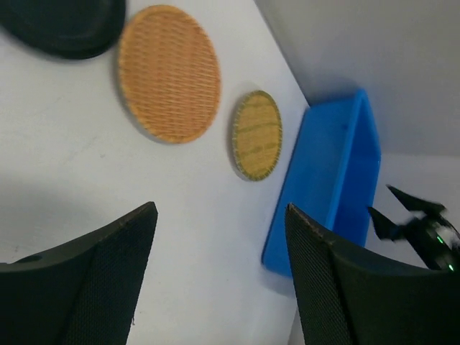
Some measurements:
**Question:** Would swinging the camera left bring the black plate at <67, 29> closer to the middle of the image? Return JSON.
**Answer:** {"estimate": "yes"}

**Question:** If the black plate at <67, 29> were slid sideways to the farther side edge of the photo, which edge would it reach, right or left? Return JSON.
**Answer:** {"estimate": "right"}

